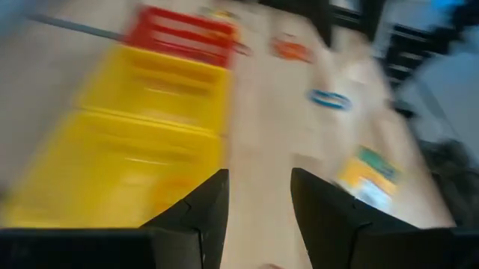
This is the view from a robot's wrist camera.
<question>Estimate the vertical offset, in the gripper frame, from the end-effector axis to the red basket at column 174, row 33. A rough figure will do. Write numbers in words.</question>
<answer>Eight centimetres up</answer>
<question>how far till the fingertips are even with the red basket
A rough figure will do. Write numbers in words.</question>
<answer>Thirty-four centimetres</answer>
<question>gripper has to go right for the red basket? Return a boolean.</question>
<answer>False</answer>
